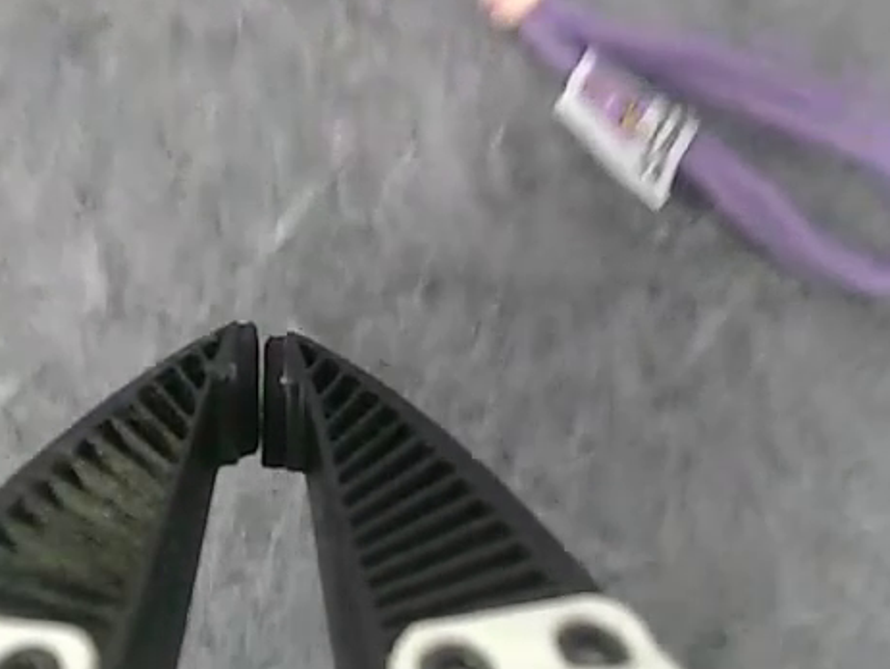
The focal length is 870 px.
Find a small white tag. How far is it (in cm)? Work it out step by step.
Pixel: (640, 133)
Opposite edges: (561, 94), (677, 163)
Apparent size = sqrt((677 - 561)^2 + (163 - 94)^2) = 135 px
True size: about 2.8 cm
Depth = focal length * true size / apparent size = 870 * 2.8 / 135 = 18.0 cm
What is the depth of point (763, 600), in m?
0.161
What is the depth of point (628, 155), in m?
0.180
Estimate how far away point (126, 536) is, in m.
0.092
